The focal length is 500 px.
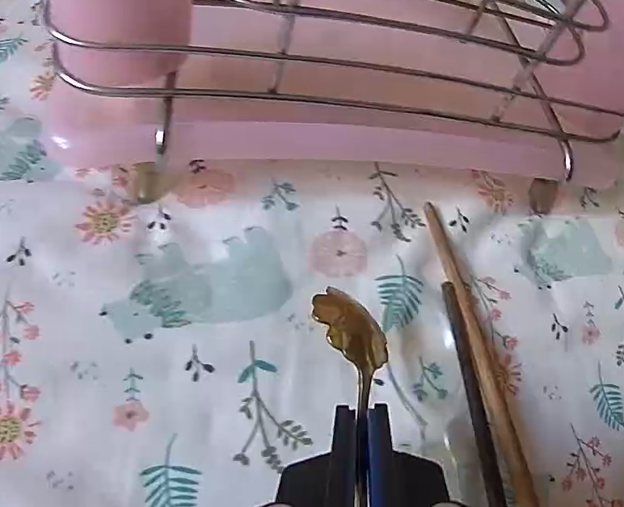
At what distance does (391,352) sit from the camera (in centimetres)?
17.1

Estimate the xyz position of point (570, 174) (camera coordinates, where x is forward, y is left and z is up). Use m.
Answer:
(0.204, -0.117, 0.038)

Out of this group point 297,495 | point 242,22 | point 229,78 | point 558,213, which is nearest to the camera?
point 297,495

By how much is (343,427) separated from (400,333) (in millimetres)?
73

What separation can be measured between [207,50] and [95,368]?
4.30 inches

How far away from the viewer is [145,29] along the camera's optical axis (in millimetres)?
149

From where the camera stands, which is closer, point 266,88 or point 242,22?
point 266,88

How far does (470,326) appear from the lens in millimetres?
178

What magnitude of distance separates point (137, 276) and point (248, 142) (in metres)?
0.062

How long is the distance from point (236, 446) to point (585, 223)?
0.670ft

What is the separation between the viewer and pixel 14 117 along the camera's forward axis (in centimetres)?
19.4

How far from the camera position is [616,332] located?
198 mm

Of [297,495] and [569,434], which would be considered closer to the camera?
[297,495]

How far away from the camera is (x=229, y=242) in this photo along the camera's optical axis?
183 millimetres

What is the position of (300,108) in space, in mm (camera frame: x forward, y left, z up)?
(180, 5, 54)

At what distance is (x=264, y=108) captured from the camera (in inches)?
6.99

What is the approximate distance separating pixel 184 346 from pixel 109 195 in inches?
2.84

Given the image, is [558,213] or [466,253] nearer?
[466,253]

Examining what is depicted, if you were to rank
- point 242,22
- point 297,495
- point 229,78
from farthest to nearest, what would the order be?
1. point 242,22
2. point 229,78
3. point 297,495

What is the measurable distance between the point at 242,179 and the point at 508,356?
0.127 meters

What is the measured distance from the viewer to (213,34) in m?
0.190

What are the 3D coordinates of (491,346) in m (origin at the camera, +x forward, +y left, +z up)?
(0.182, -0.069, -0.036)

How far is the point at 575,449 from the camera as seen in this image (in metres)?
0.163
